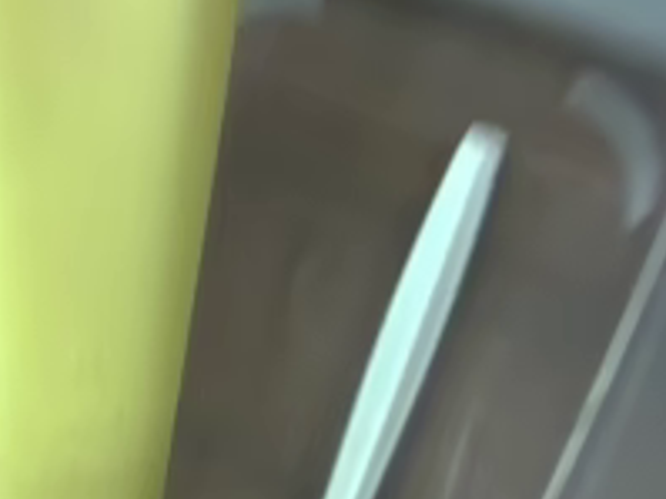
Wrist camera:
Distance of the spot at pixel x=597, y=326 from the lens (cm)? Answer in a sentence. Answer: The spot at pixel x=597, y=326 has a depth from the camera of 25 centimeters.
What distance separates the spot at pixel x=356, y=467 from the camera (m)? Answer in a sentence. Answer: The distance between the lens and the spot at pixel x=356, y=467 is 0.24 meters.
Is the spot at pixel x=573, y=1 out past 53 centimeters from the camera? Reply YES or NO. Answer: NO
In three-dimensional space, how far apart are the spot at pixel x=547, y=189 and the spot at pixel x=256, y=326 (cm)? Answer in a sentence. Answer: Measured point to point, the spot at pixel x=547, y=189 and the spot at pixel x=256, y=326 are 7 centimeters apart.
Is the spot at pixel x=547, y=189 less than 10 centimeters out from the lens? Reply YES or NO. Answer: NO
